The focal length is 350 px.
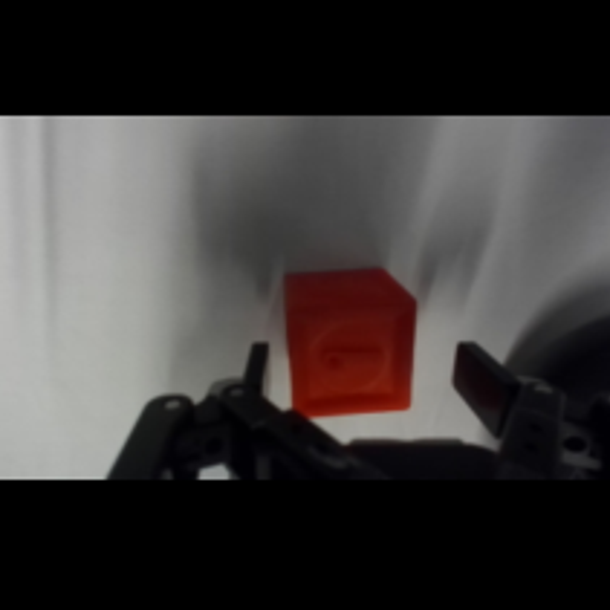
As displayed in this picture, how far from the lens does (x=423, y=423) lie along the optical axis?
22.6cm

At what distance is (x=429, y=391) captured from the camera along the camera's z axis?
8.58 inches

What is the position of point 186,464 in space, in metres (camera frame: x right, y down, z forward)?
(-0.032, 0.043, 0.095)

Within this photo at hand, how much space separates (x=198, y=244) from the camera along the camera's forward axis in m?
0.180

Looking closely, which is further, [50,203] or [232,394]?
[50,203]

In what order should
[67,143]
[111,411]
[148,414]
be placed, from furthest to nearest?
[111,411] > [67,143] > [148,414]

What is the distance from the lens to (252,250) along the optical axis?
7.18 inches

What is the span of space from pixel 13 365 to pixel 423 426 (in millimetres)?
249

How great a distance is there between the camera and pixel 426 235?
0.604ft

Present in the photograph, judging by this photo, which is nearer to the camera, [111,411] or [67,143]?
[67,143]

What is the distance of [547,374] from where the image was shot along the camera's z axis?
0.216 metres

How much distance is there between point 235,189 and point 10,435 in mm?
207

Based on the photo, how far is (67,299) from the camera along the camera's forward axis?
0.614ft

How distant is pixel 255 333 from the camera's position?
19.9cm

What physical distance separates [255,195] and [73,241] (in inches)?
3.78

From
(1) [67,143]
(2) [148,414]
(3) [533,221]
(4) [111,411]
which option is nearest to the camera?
(2) [148,414]

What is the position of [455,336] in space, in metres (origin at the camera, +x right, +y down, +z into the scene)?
(0.088, 0.019, 0.206)

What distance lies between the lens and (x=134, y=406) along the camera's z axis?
21.2 centimetres

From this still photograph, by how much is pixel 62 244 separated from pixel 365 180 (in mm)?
157

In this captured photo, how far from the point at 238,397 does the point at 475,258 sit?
151 mm

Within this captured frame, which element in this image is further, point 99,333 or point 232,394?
point 99,333

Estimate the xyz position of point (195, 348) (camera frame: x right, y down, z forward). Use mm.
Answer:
(-63, 25, 201)

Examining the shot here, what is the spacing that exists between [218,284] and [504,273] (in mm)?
157
